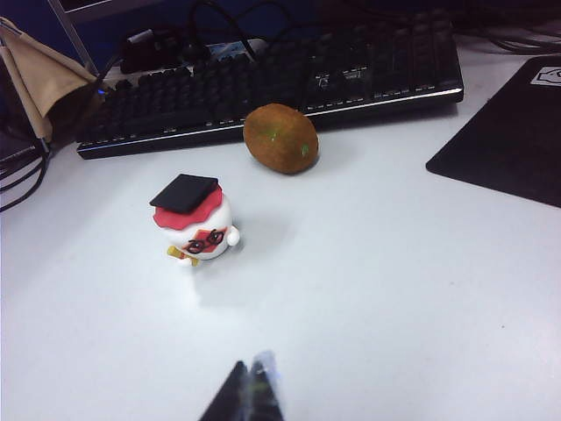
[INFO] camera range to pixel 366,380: 20 cm
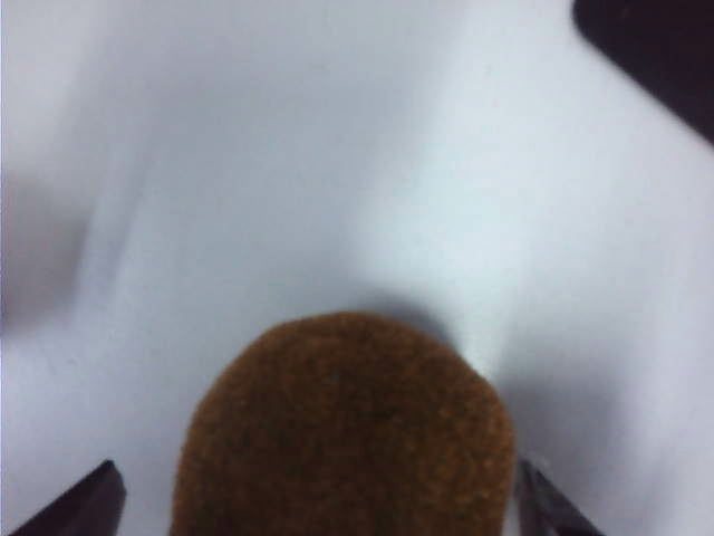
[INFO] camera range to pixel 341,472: 9 cm
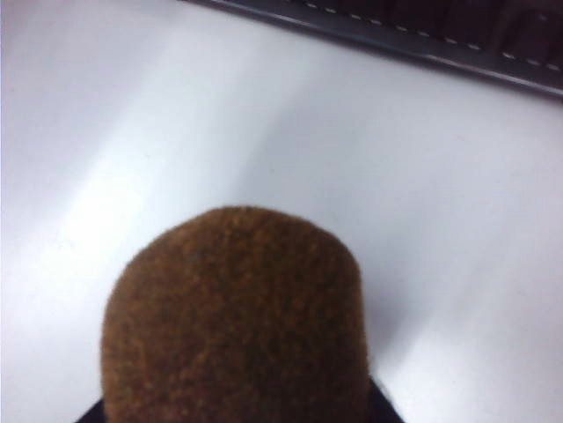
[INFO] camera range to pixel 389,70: 22 cm
